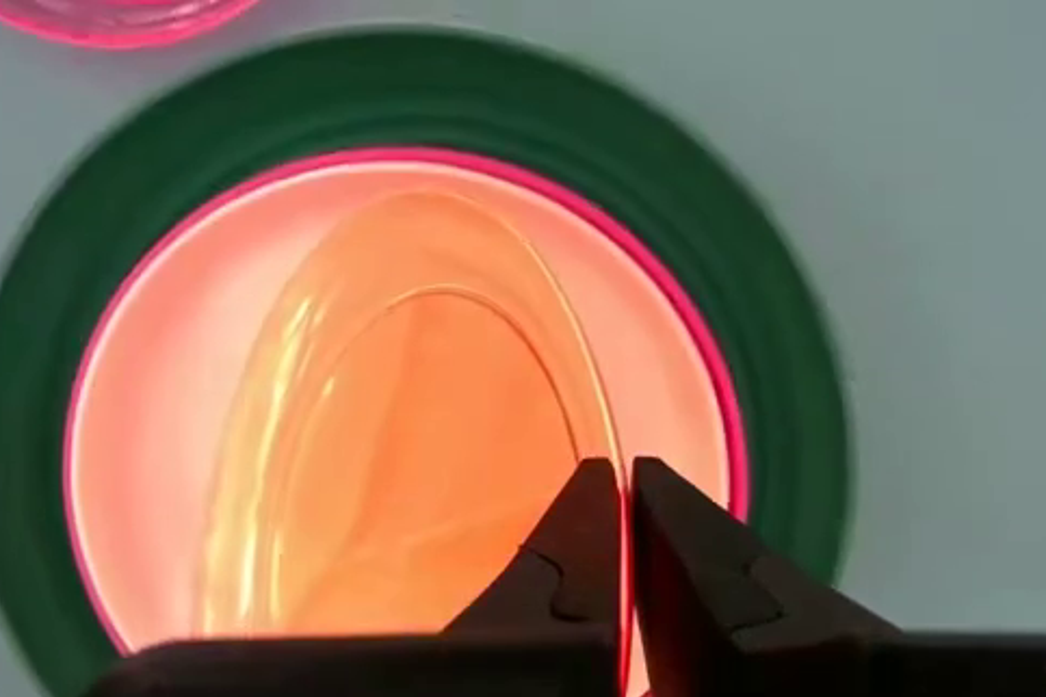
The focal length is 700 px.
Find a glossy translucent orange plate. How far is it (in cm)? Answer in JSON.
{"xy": [458, 436], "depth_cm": 19.7}
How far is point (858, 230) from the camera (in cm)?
22.7
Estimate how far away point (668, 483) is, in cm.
9.5
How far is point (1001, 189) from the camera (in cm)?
22.5
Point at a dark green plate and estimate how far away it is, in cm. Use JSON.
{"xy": [375, 87], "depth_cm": 19.4}
